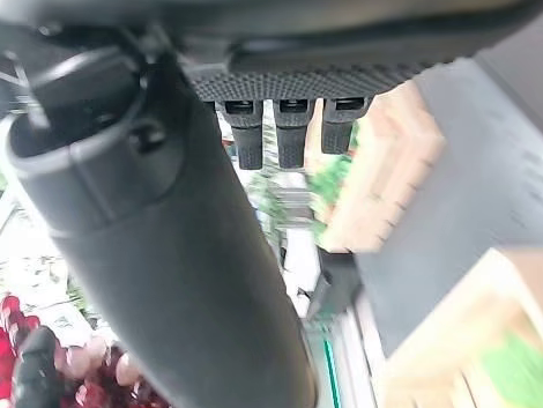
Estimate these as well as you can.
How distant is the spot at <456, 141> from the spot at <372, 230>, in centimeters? 30.6 centimeters
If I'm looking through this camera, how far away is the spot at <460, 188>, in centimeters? 63.6 centimeters
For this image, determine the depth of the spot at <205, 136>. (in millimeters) 60 millimeters
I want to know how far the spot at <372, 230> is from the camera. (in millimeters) 884 millimeters
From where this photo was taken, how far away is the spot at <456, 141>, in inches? 25.6 inches
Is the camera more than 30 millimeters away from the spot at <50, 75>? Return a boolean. true
